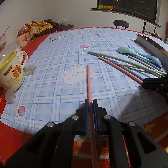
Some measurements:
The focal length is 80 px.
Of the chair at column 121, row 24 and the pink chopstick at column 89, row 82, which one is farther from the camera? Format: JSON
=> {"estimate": "chair"}
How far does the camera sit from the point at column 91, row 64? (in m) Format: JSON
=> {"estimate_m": 0.195}
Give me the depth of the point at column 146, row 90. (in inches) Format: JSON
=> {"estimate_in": 5.2}
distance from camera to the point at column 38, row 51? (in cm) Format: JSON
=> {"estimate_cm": 29.2}
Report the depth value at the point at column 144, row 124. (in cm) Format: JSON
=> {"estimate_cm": 9.3}
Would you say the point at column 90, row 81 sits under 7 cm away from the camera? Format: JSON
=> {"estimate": false}
